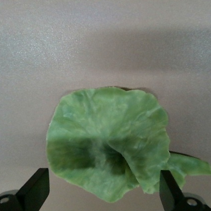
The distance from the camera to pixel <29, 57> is one hundred sixty-two millimetres.
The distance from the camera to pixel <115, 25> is one hundred fifty-one millimetres.
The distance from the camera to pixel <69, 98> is one hundred sixty-eight millimetres.
